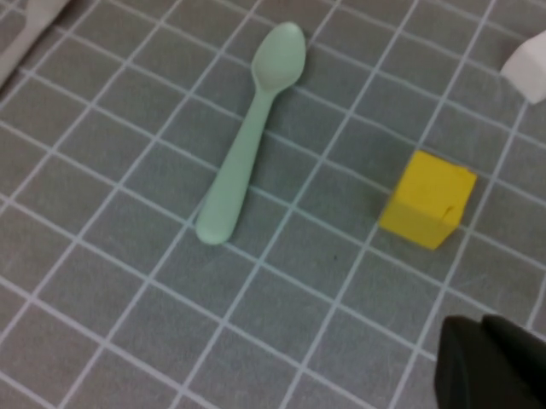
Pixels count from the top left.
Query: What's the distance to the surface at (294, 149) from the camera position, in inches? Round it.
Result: roughly 13 in
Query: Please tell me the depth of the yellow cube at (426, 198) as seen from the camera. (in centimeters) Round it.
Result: roughly 27 cm
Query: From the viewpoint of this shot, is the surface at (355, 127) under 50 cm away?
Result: yes
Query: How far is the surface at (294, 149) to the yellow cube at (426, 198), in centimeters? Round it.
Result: roughly 9 cm
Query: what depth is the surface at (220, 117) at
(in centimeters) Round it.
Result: roughly 33 cm
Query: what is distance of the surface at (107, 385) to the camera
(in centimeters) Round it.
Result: roughly 26 cm
